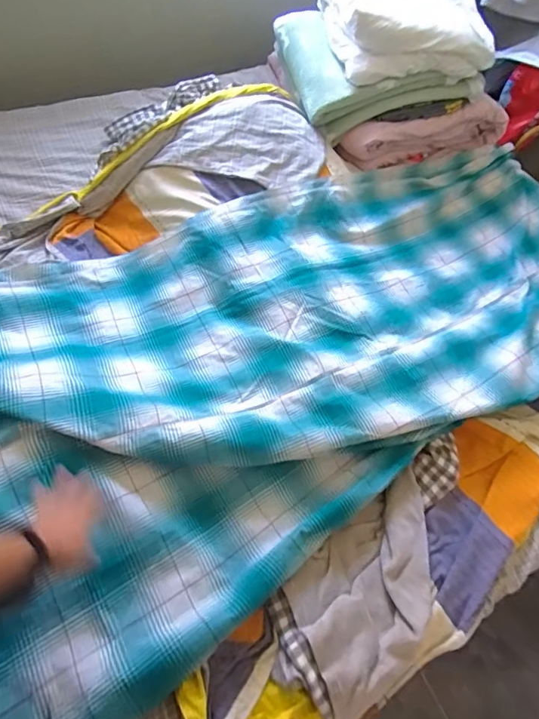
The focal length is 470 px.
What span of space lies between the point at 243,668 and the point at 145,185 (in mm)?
1047

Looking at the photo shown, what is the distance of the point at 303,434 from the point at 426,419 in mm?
249

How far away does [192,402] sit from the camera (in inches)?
37.65

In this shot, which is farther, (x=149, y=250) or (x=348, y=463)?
(x=149, y=250)

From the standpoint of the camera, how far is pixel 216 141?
1.18 m

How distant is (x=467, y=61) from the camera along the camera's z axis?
3.988 feet

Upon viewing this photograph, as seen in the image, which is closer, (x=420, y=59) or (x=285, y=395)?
(x=285, y=395)

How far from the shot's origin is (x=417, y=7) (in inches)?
52.04

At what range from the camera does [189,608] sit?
0.82 metres

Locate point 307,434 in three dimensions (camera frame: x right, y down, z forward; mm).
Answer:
(68, 125, 916)

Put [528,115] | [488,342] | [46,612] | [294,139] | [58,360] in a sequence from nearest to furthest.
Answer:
[46,612] → [58,360] → [488,342] → [294,139] → [528,115]

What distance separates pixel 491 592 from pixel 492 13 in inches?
76.94

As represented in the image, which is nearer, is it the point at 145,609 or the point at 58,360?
the point at 145,609

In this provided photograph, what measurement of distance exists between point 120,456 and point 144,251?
1.773 feet

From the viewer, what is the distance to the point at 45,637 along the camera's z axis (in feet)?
2.50

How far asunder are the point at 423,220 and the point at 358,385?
0.63 meters

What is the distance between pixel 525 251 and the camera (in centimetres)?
129.0

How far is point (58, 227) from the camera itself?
115.2 centimetres

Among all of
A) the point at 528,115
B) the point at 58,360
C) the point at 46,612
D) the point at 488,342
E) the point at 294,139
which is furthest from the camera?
the point at 528,115

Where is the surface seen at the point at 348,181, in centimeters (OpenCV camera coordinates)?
(22.3, -52.3, 128.2)

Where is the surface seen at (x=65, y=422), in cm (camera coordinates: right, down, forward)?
(-35.2, 9.5, 81.5)

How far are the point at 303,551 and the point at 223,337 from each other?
43.7 cm

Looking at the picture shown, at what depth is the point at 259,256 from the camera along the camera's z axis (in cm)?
112.1
